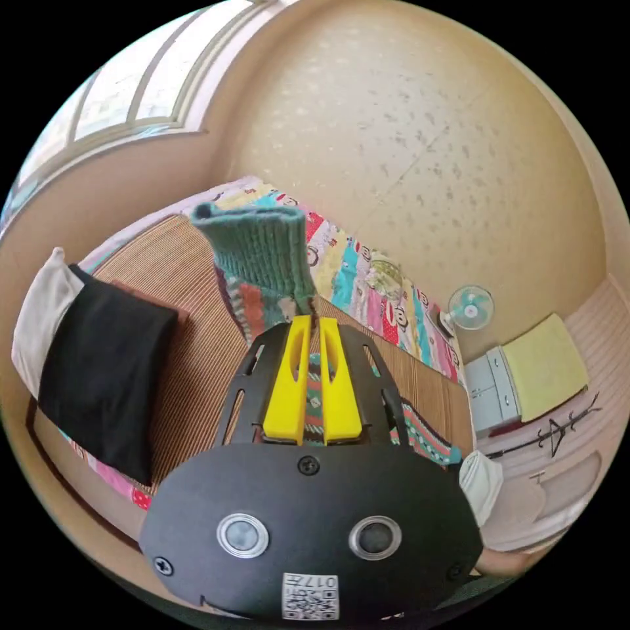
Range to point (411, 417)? Roughly 70.2 centimeters from the viewpoint.
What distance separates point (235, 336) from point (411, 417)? About 80.2 centimeters, straight-line.
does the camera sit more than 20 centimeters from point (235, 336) Yes.
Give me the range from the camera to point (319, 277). Around 93.4 centimeters.
